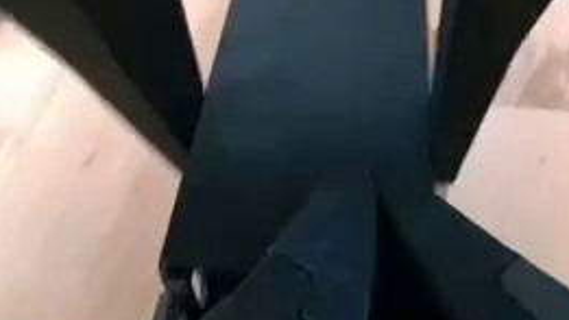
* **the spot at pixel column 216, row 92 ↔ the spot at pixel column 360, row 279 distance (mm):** 87
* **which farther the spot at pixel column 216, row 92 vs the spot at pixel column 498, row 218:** spot at pixel column 498, row 218
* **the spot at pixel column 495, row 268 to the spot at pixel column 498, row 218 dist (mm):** 122
